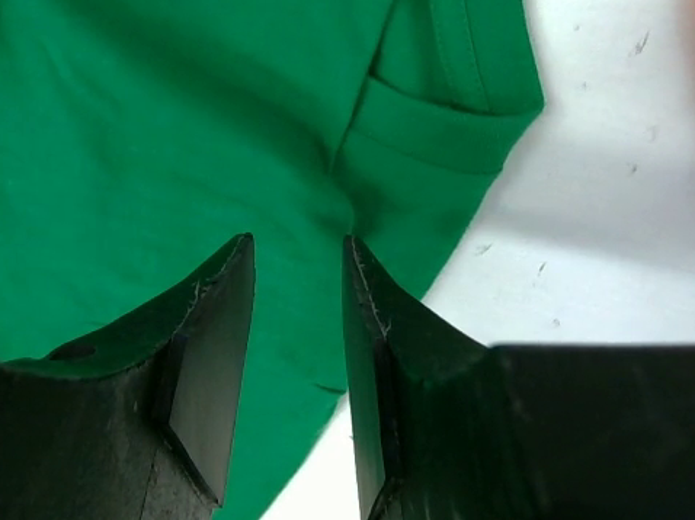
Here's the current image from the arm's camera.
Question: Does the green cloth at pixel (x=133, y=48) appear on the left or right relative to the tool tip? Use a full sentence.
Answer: The lateral correction needed for the green cloth at pixel (x=133, y=48) is to the left.

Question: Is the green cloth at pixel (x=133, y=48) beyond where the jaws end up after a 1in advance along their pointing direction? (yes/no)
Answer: Yes.

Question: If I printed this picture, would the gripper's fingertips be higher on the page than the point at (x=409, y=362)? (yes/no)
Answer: Yes.

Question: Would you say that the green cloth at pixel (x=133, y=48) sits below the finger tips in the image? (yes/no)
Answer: No.

